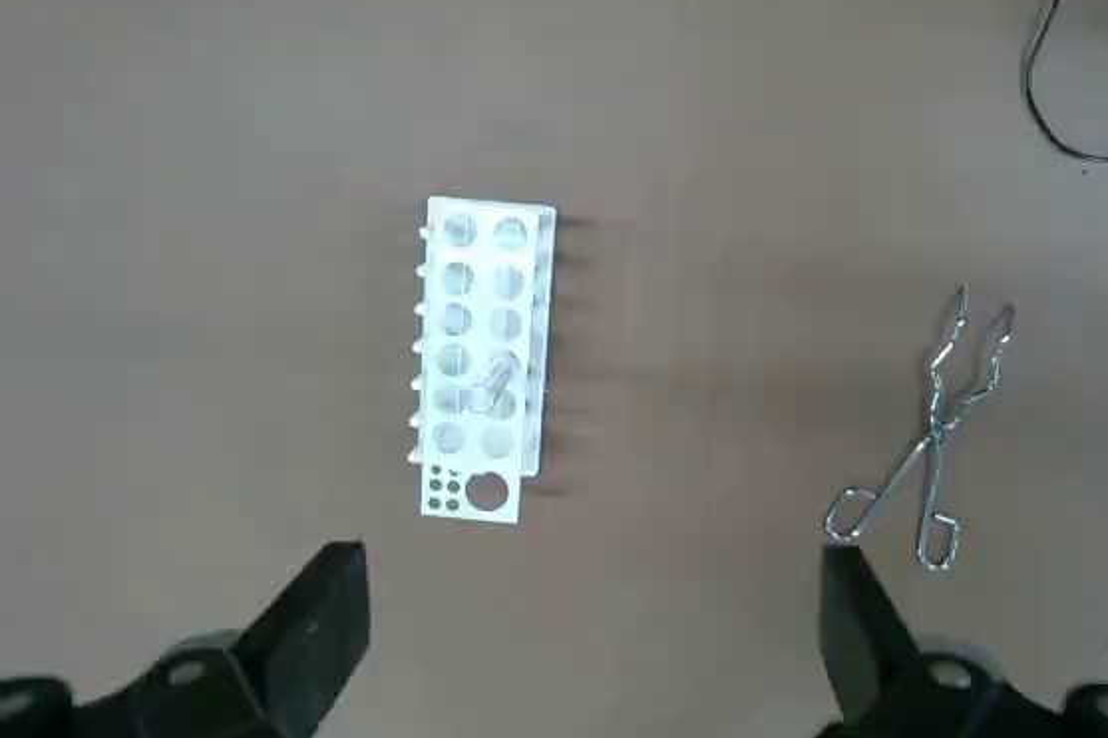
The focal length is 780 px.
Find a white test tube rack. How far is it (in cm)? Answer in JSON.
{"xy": [482, 361], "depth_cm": 52.8}
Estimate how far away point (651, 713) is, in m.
0.671
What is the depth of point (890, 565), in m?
0.645
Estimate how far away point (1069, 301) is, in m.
0.607
